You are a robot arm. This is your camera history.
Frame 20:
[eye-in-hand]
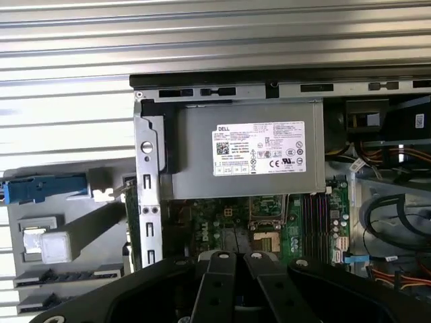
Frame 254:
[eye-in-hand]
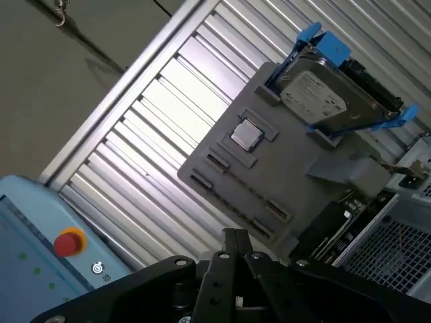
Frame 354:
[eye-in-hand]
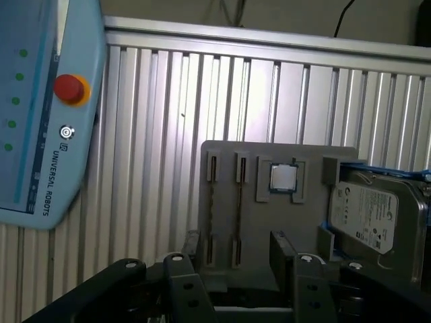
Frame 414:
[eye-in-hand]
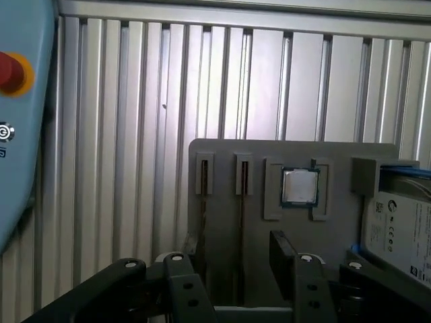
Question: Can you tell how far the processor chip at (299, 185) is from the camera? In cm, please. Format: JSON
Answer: {"estimate_cm": 24.8}

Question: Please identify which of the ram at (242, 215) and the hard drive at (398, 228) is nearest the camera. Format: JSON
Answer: {"estimate": "hard drive"}

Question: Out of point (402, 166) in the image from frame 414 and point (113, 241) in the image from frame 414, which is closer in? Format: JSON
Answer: {"estimate": "point (402, 166) in the image from frame 414"}

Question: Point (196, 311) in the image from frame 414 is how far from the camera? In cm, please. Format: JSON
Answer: {"estimate_cm": 7.3}

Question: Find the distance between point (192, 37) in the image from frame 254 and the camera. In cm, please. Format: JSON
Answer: {"estimate_cm": 37.2}

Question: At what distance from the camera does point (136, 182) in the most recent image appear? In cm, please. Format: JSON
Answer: {"estimate_cm": 26.5}

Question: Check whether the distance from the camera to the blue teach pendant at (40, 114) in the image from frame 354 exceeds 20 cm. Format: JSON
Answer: {"estimate": true}

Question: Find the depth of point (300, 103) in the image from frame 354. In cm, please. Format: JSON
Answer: {"estimate_cm": 34.9}

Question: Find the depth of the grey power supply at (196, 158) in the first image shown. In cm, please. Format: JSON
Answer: {"estimate_cm": 22.2}

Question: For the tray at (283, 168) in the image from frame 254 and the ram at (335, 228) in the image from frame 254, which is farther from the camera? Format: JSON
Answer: {"estimate": "tray"}

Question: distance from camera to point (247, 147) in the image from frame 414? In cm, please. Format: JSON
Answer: {"estimate_cm": 25.6}

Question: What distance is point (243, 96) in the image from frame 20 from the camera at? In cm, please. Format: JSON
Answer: {"estimate_cm": 21.1}

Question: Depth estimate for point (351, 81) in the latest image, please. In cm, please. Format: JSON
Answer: {"estimate_cm": 26.0}

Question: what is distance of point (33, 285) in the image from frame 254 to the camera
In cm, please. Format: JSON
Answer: {"estimate_cm": 35.6}

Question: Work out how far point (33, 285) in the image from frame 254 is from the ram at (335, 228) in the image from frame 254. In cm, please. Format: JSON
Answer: {"estimate_cm": 39.9}

